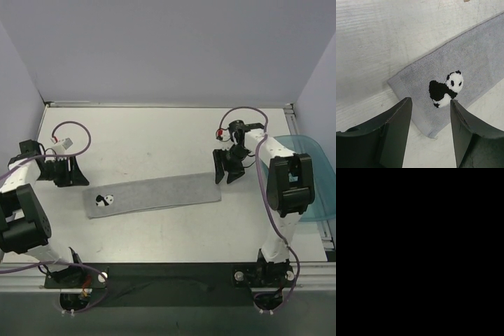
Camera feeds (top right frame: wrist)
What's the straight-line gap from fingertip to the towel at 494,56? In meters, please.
0.200
